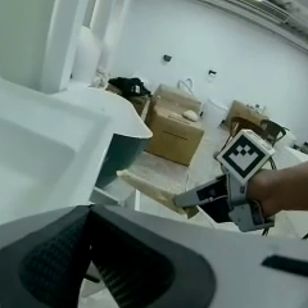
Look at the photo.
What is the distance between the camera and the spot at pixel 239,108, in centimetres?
Around 413.1 centimetres.
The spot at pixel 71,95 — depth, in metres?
Roughly 1.354 metres from the viewpoint.
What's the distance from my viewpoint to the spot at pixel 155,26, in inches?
Roughly 146.5 inches from the viewpoint.
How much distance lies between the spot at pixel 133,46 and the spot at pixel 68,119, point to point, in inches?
Around 159.1 inches, point to point.
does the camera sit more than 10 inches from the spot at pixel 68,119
Yes.
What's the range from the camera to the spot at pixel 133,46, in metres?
3.870 metres.
